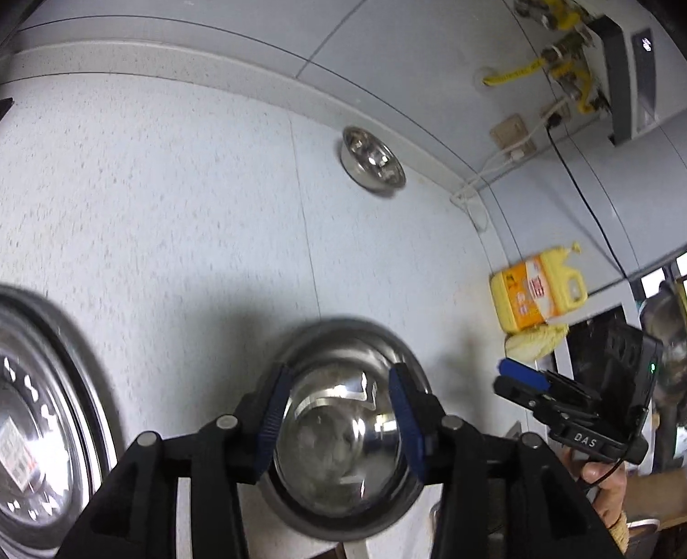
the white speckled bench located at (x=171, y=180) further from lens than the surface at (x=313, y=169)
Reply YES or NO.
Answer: NO
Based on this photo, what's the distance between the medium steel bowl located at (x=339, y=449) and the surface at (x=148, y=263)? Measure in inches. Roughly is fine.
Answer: 8
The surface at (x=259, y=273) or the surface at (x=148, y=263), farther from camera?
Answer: surface at (x=259, y=273)
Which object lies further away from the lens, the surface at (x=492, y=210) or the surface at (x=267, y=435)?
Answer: surface at (x=492, y=210)
